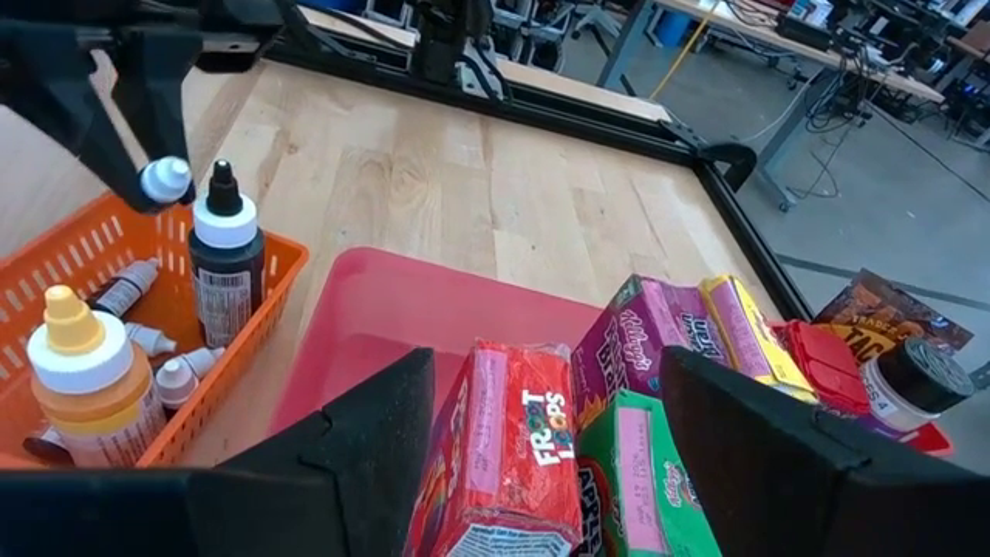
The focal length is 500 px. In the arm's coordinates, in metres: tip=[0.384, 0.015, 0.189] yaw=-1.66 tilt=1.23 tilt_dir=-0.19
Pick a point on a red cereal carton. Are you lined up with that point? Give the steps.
Red cereal carton: at (497, 502)
Where the gripper would land if it went straight down: (468, 506)
Error right in the picture ≈ 0.009 m
Error up in the picture ≈ 0.003 m
Picture right, in the arm's axes = (cos(yaw), sin(yaw)) = (cos(-1.66), sin(-1.66)) = (-0.089, -0.996)
Picture up, in the arm's axes = (-sin(yaw), cos(yaw)) = (0.996, -0.089)
Move = error right × picture right + error up × picture up = 0.009 × (-0.089, -0.996) + 0.003 × (0.996, -0.089) = (0.002, -0.009) m
New position = tip + move = (0.384, 0.015) + (0.002, -0.009) = (0.386, 0.006) m
Length of the move = √(0.002² + (-0.009)²) = 0.009 m
Lined up (within 0.02 m)? 0.009 < 0.02, so yes
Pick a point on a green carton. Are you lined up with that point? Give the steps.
Green carton: at (641, 509)
Where the gripper would land if it went straight down: (468, 506)
Error right in the picture ≈ 0.061 m
Error up in the picture ≈ 0.007 m
Picture right, in the arm's axes = (cos(yaw), sin(yaw)) = (cos(-1.66), sin(-1.66)) = (-0.089, -0.996)
Picture up, in the arm's axes = (-sin(yaw), cos(yaw)) = (0.996, -0.089)
Move = error right × picture right + error up × picture up = 0.061 × (-0.089, -0.996) + 0.007 × (0.996, -0.089) = (0.002, -0.061) m
New position = tip + move = (0.384, 0.015) + (0.002, -0.061) = (0.386, -0.046) m
Length of the move = √(0.002² + (-0.061)²) = 0.061 m
Lined up (within 0.02 m)? 0.061 ≥ 0.02, so no
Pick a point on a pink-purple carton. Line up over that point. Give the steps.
Pink-purple carton: at (655, 317)
Where the gripper would land if it went straight down: (468, 506)
Error right in the picture ≈ 0.086 m
Error up in the picture ≈ 0.101 m
Picture right, in the arm's axes = (cos(yaw), sin(yaw)) = (cos(-1.66), sin(-1.66)) = (-0.089, -0.996)
Picture up, in the arm's axes = (-sin(yaw), cos(yaw)) = (0.996, -0.089)
Move = error right × picture right + error up × picture up = 0.086 × (-0.089, -0.996) + 0.101 × (0.996, -0.089) = (0.093, -0.095) m
New position = tip + move = (0.384, 0.015) + (0.093, -0.095) = (0.477, -0.080) m
Length of the move = √(0.093² + (-0.095)²) = 0.133 m
Already lined up (within 0.02 m)? 0.133 ≥ 0.02, so no
